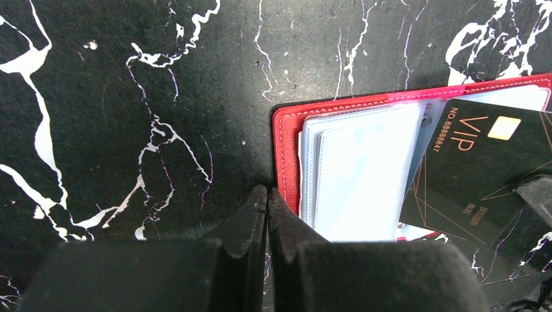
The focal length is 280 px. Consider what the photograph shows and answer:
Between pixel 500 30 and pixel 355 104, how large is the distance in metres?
0.080

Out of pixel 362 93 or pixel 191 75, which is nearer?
pixel 191 75

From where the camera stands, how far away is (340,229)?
0.523ft

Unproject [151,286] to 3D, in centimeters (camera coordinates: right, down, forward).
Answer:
(-1.3, 1.4, 3.0)

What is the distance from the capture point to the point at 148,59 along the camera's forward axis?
4.29 inches

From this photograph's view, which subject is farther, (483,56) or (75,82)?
(483,56)

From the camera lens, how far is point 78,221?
135 mm

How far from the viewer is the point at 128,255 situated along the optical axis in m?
0.032

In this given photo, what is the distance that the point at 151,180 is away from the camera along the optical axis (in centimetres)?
13.3

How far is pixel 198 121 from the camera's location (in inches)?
4.92

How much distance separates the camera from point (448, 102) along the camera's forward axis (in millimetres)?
128

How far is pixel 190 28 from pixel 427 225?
16.4cm

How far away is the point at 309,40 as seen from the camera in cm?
11.9

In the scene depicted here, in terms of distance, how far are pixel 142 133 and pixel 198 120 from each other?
25 mm

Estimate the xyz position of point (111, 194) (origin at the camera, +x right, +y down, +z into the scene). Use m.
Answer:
(-0.076, 0.017, 0.132)

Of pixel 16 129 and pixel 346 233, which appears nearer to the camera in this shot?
pixel 16 129

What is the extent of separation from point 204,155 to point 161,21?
5.8 cm

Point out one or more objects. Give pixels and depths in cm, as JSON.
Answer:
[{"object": "dark plastic VIP credit card", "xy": [469, 169], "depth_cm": 13.9}]
